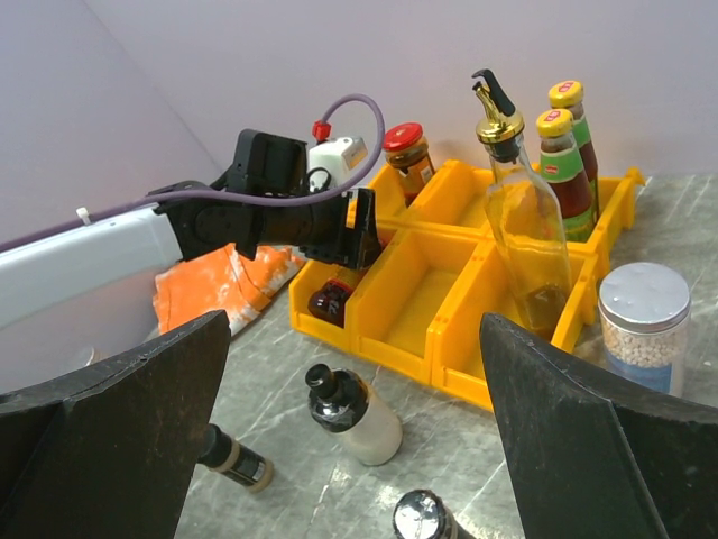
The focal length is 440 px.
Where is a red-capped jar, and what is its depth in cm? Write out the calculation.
Position in the image: (405, 140)
Edge pixels: (395, 168), (429, 156)
Span in the image = √((429 − 395)² + (168 − 156)²) = 36 px
Actual span ≈ 5.2 cm
Depth = focal length × actual span / span in the image = 440 × 5.2 / 36 = 63.6 cm
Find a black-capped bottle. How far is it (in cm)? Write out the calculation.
Position in the image: (344, 404)
Edge pixels: (331, 434), (373, 388)
Span in the image = √((373 − 331)² + (434 − 388)²) = 62 px
Actual span ≈ 5.8 cm
Depth = focal length × actual span / span in the image = 440 × 5.8 / 62 = 41.2 cm
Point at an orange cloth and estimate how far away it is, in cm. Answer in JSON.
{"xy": [228, 281], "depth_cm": 77.7}
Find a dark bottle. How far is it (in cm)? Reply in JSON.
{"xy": [226, 455], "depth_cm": 46.4}
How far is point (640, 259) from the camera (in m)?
0.504
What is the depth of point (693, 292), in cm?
45.3
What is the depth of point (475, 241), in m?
0.529
